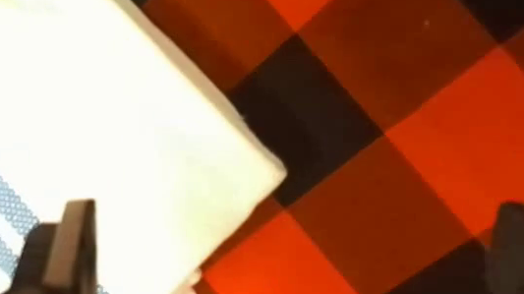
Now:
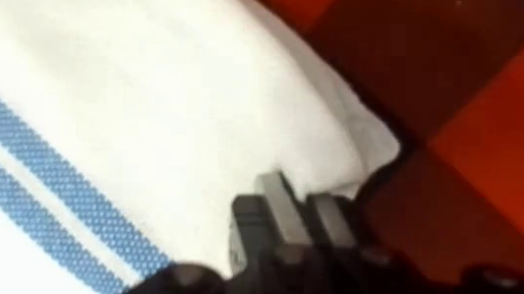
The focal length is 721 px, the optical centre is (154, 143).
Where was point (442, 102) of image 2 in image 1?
[399, 102]
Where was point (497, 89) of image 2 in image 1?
[444, 97]
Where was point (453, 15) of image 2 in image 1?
[419, 33]
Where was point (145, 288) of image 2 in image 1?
on the gripper
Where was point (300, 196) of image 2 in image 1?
moved
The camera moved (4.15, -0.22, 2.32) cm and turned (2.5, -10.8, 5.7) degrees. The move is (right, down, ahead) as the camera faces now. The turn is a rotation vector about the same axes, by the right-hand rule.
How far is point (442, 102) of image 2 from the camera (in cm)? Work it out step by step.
In image 1: (399, 102)
Lens distortion: small
Without the rotation = (399, 102) rotated by (-2.5, 10.8, -5.7) degrees = (558, 98)
Shift in x = 558 − 442 = 116 px
Pixels from centre = 558 − 154 = 404 px
Depth = (focal length × move right − pixels from centre × move ahead) ÷ shift = (721 × 4.15 − 404 × 2.32) ÷ 116 = (2992.15 − 937.28) ÷ 116 = 2054.87 ÷ 116 = 17.7 cm
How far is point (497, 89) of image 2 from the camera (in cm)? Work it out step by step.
In image 1: (444, 97)
Lens distortion: small
Without the rotation = (444, 97) rotated by (-2.5, 10.8, -5.7) degrees = (610, 87)
Shift in x = 610 − 497 = 113 px
Pixels from centre = 610 − 154 = 456 px
Depth = (focal length × move right − pixels from centre × move ahead) ÷ shift = (721 × 4.15 − 456 × 2.32) ÷ 113 = (2992.15 − 1057.92) ÷ 113 = 1934.23 ÷ 113 = 17.1 cm
